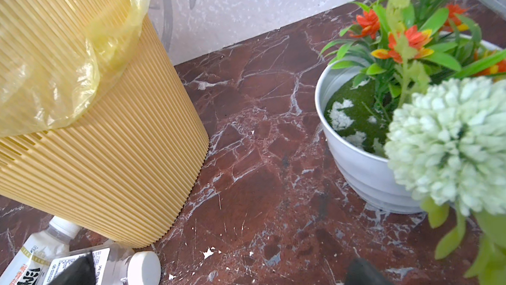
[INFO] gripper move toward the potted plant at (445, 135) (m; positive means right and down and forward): 0.105, -0.032, 0.038
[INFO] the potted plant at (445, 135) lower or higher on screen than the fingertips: higher
